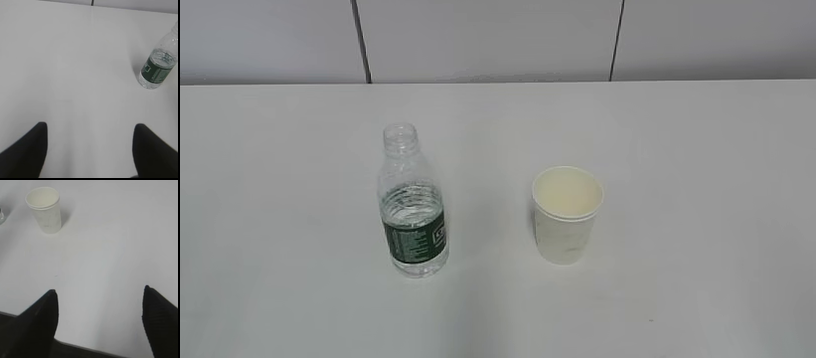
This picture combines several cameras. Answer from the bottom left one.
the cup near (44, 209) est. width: 6 cm
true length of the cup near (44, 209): 11 cm
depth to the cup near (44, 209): 39 cm
